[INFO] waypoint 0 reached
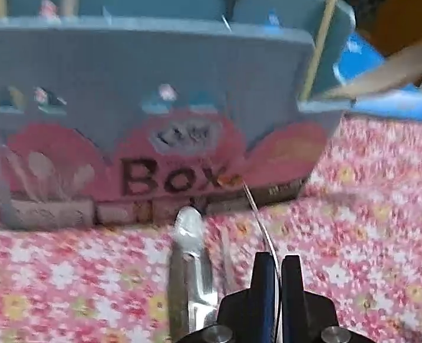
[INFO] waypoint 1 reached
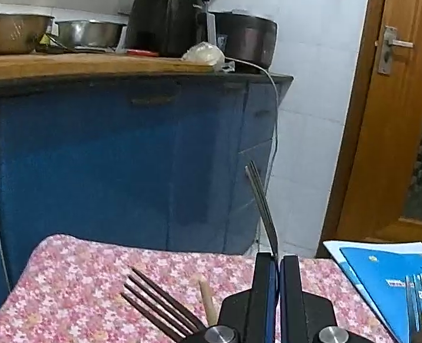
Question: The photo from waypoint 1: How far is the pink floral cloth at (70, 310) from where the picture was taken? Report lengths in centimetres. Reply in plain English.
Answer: The depth is 32.8 centimetres.

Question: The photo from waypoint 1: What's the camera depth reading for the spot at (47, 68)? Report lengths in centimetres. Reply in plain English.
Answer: Around 46.4 centimetres.

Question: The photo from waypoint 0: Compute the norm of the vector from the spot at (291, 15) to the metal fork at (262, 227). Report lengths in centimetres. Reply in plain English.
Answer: The distance is about 12.1 centimetres.

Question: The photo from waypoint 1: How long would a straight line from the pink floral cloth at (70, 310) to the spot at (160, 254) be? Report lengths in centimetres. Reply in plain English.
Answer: Roughly 14.9 centimetres.

